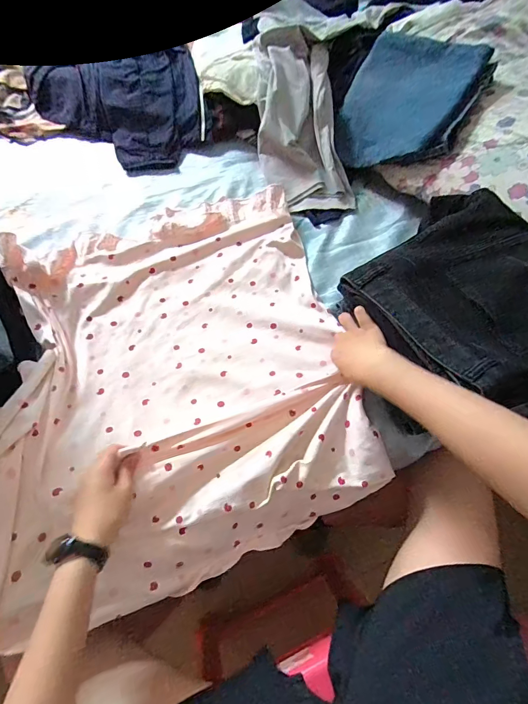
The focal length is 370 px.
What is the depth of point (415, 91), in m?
0.640
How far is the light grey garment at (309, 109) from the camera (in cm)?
72.0
